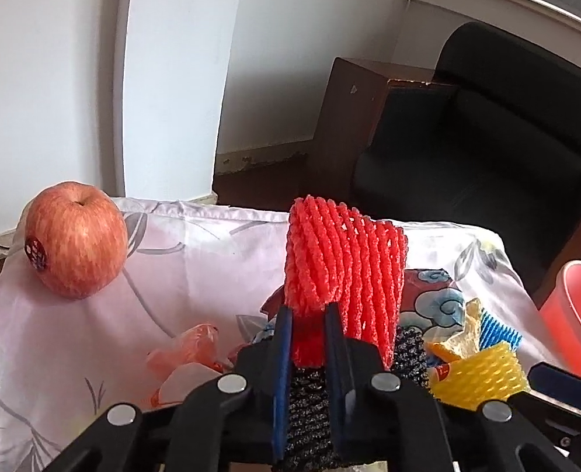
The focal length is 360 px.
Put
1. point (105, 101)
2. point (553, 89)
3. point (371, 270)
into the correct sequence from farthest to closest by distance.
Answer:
1. point (553, 89)
2. point (105, 101)
3. point (371, 270)

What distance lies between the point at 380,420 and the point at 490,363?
0.481ft

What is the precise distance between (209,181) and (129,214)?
768 millimetres

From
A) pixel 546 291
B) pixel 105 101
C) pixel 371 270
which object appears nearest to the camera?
pixel 371 270

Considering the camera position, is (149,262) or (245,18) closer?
(149,262)

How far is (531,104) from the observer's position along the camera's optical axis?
96.6 cm

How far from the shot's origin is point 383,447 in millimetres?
67

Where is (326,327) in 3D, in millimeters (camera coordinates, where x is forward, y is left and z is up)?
(108, -11, -28)

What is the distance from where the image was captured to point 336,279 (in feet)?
0.48

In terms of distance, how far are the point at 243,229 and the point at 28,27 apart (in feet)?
2.41

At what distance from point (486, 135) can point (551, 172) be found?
260 mm

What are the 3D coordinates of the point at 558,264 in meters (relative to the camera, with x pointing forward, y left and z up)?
(0.618, -0.576, -0.067)

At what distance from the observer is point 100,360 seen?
206 mm

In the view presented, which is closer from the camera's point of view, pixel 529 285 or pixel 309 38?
pixel 529 285

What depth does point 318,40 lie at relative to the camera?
4.109ft

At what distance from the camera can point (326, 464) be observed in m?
0.13

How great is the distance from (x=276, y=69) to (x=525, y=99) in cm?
91.1

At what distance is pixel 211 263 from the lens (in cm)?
29.8

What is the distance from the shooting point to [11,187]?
0.73 m

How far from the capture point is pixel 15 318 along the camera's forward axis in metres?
0.20

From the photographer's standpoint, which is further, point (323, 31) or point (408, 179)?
point (323, 31)

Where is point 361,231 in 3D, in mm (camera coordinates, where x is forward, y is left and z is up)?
(173, -34, 2)

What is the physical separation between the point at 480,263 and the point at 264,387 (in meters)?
0.37
